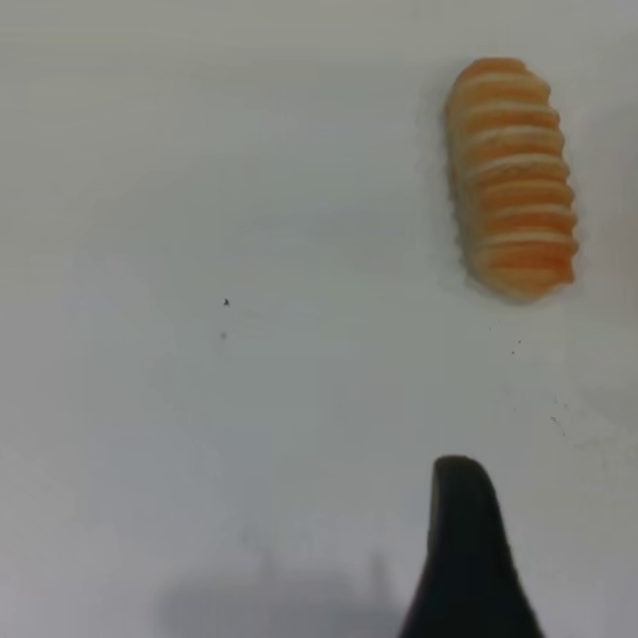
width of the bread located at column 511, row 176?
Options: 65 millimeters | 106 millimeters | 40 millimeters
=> 65 millimeters
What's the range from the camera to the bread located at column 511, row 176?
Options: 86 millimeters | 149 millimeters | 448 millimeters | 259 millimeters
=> 448 millimeters
